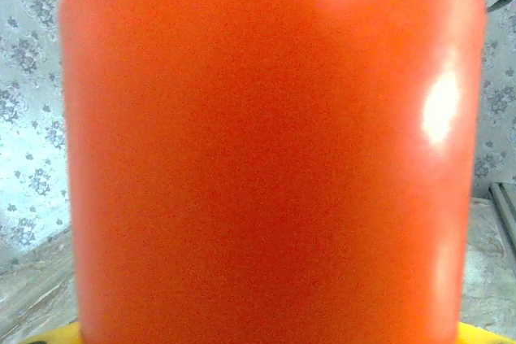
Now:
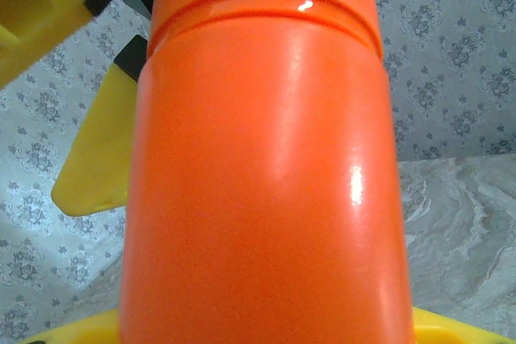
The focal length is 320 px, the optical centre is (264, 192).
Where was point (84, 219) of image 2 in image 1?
[41, 180]
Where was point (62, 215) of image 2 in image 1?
[18, 172]
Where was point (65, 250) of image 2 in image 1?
[14, 208]
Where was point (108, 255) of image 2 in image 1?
[59, 222]
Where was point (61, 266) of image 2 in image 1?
[6, 225]
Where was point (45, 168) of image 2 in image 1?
[10, 119]
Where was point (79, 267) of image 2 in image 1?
[26, 230]
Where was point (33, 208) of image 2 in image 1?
out of view
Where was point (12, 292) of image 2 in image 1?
out of view
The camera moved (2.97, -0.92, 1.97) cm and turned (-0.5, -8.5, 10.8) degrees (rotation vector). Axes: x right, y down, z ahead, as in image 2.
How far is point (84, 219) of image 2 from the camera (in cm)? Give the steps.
In image 1: (41, 180)
Lens distortion: small
Without the rotation = (41, 180) rotated by (0.5, 8.5, -10.8) degrees = (106, 213)
Parallax in x = 106 - 84 = 22 px
Pixels from centre = 106 - 264 = -158 px
Depth = (focal length * move right - pixels from centre * move ahead) / parallax = (320 * 2.97 - (-158) * 1.97) / 22 = (950.4 - (-311.26)) / 22 = 1261.66 / 22 = 57.3 cm
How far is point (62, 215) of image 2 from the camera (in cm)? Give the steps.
In image 1: (18, 172)
Lens distortion: small
Without the rotation = (18, 172) rotated by (0.5, 8.5, -10.8) degrees = (86, 209)
Parallax in x = 86 - 62 = 24 px
Pixels from centre = 86 - 264 = -178 px
Depth = (focal length * move right - pixels from centre * move ahead) / parallax = (320 * 2.97 - (-178) * 1.97) / 24 = (950.4 - (-350.66)) / 24 = 1301.06 / 24 = 54.2 cm
